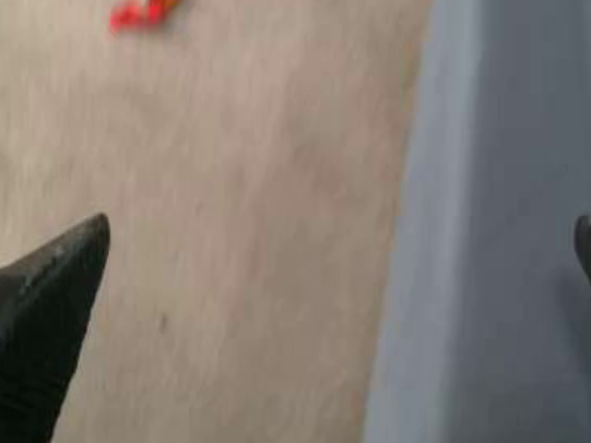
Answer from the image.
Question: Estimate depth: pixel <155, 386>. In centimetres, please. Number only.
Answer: 40.2

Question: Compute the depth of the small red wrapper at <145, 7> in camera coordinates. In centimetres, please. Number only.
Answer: 54.7

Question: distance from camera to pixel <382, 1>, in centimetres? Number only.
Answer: 63.7

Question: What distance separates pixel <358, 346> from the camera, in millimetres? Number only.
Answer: 454

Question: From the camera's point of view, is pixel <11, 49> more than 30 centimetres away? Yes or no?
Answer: Yes

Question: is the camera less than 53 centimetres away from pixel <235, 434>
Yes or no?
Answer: Yes

